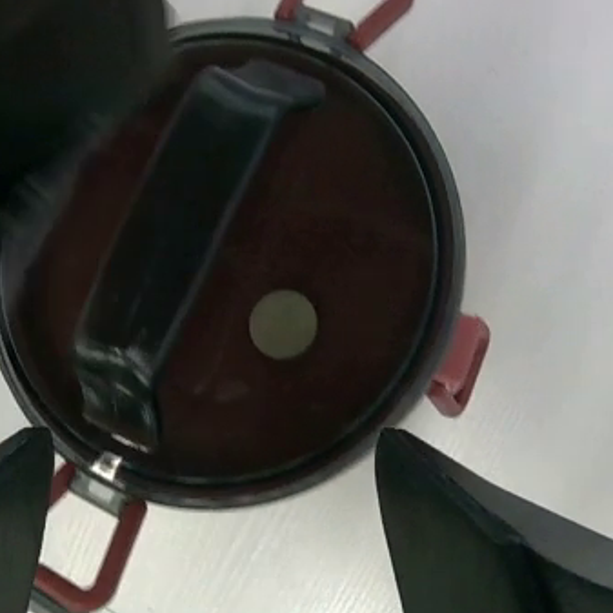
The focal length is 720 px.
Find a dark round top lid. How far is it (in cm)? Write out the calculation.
Position in the image: (219, 313)
Edge pixels: (124, 458), (367, 91)
Size in pixels = √((367 − 124)² + (458 − 91)²) = 440 px
Physical size ≈ 12.5 cm
Depth = focal length × physical size ÷ size in pixels = 720 × 12.5 ÷ 440 = 20.5 cm
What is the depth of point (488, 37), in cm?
36.4
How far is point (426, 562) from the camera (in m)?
0.116
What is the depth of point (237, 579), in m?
0.379
